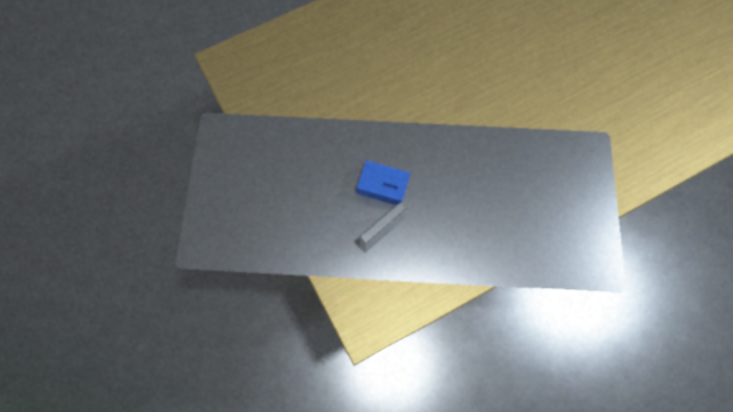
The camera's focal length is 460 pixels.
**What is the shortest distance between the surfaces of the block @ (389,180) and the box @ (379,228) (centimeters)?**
1.1 cm

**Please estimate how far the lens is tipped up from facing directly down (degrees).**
19°

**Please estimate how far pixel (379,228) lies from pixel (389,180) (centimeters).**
8.3 cm

